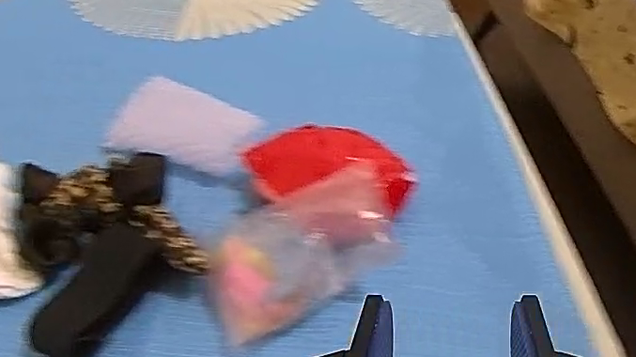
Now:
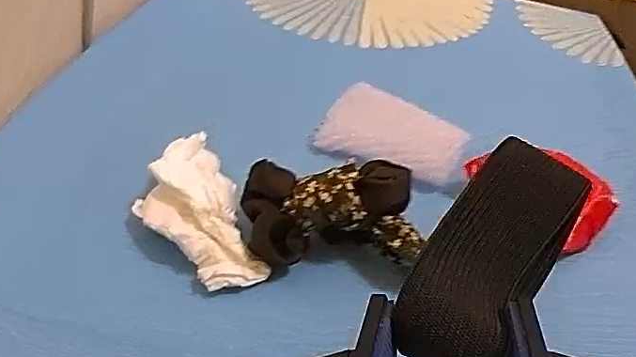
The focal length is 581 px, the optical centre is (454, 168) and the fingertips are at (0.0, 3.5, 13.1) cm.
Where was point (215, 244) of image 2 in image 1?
out of view
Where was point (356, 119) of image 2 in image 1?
[146, 114]
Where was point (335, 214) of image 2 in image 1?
[90, 209]
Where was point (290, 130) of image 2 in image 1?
[83, 132]
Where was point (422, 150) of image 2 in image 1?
[206, 141]
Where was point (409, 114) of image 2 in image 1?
[200, 104]
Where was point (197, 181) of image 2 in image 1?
out of view
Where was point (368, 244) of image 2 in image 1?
[139, 242]
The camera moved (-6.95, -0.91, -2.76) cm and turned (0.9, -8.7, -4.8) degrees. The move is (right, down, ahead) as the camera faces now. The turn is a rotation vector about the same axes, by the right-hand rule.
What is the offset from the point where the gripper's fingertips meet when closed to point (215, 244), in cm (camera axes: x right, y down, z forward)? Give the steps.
Same point in image 1: out of view, so can't triangulate
Depth by eye ≈ 25.7 cm
Right of the camera ≈ -11.3 cm
Down from the camera ≈ 3.6 cm
From the fingertips = (right, down, depth) - fingertips = (-11.3, 3.6, 25.7) - (0.0, 3.5, 13.1) = (-11.3, 0.1, 12.6) cm
Between the fingers? no
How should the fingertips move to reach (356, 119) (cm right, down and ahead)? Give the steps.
Same point in image 1: (146, 114)
Lens distortion: too large to triangulate
Depth by eye ≈ 36.1 cm
Right of the camera = (x - centre x) × depth / focal length = (356 - 454) × 36.1 / 581 = -6.1 cm
Down from the camera = (y - centre y) × depth / focal length = (119 - 168) × 36.1 / 581 = -3.0 cm
From the fingertips = (right, down, depth) - fingertips = (-6.1, -3.0, 36.1) - (0.0, 3.5, 13.1) = (-6.1, -6.5, 23.0) cm
Between the fingers? no
